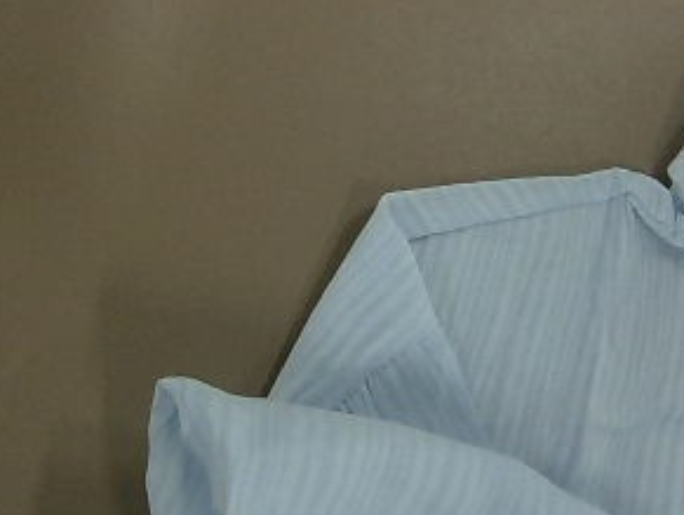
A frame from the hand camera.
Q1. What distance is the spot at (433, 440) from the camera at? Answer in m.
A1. Somewhere near 0.306 m.

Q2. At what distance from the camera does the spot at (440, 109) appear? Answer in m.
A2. Close to 0.363 m.

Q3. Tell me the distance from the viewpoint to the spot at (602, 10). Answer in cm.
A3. 39.1 cm from the camera.

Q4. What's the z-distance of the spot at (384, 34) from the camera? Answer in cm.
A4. 36.2 cm.

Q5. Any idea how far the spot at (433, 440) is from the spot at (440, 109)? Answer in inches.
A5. Just about 4.5 in.

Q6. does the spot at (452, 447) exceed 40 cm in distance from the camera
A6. nope

